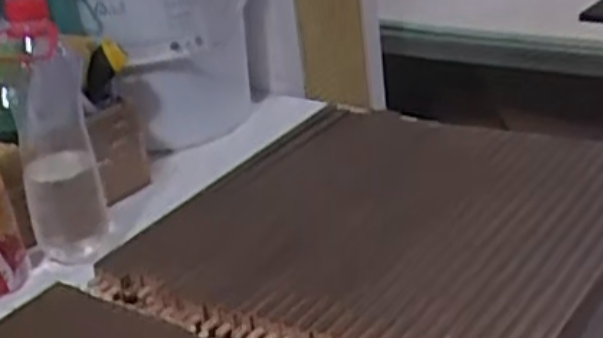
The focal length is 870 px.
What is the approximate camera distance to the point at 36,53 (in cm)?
92.9

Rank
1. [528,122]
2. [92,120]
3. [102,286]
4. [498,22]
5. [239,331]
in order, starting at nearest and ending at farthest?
[239,331]
[102,286]
[92,120]
[528,122]
[498,22]

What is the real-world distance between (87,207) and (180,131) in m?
0.331

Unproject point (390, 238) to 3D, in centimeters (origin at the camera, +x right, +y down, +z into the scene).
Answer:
(9.1, 7.1, 89.0)

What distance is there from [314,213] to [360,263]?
0.075 m

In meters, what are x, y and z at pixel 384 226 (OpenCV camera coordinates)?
(0.085, 0.059, 0.890)

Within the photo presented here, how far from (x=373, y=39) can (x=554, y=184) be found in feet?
3.001

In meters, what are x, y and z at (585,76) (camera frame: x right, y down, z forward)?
(0.539, -0.175, 1.666)

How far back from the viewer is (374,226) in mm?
894

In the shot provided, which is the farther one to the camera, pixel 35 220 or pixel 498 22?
pixel 498 22

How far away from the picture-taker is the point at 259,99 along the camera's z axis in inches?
58.70

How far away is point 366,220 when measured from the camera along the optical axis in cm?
89.4

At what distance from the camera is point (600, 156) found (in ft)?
3.301

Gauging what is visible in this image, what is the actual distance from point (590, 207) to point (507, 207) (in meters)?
0.100

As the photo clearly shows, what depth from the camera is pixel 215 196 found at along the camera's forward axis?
877 millimetres

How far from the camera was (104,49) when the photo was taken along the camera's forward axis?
45.34 inches

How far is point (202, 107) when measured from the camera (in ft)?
4.310

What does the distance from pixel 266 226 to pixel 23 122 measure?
0.999 feet

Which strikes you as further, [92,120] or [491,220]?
[92,120]

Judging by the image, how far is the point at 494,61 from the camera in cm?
178.2

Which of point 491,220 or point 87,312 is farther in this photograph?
point 491,220

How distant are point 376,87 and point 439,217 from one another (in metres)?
1.101

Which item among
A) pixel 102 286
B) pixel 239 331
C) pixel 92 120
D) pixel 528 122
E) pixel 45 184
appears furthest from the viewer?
pixel 528 122
